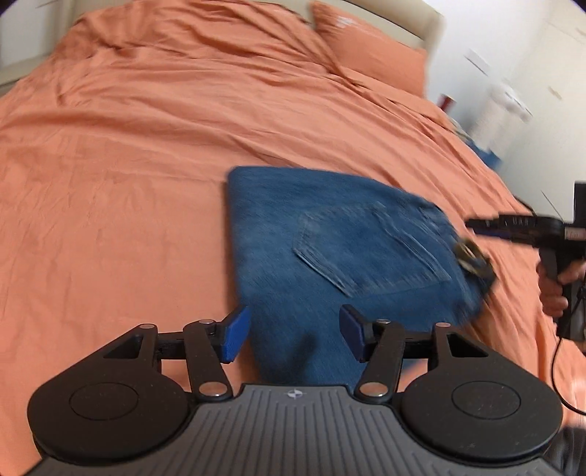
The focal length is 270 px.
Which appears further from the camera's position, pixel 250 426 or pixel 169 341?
pixel 169 341

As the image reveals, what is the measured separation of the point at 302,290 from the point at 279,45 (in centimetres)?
84.0

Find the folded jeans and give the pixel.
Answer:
(330, 252)

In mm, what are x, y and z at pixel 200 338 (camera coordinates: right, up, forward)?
(-32, -32, 88)

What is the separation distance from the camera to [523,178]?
1595 millimetres

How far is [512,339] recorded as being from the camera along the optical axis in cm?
28.3

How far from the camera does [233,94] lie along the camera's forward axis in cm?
48.1

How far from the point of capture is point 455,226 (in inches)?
16.86

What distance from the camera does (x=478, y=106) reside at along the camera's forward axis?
1.590 m

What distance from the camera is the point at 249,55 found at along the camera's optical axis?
67.6 centimetres

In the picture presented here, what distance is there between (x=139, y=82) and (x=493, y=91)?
197.4 centimetres

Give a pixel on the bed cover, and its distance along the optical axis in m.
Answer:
(129, 165), 0.273 m

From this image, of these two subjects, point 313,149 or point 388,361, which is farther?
point 313,149

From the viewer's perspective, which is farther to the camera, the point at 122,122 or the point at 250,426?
the point at 122,122

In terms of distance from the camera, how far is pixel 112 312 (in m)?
0.176

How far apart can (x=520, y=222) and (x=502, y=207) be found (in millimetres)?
466

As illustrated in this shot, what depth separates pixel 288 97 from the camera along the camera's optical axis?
1.812 ft

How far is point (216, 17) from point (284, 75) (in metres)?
0.341

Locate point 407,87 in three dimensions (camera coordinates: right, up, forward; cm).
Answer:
(52.5, 72.2, 102.1)
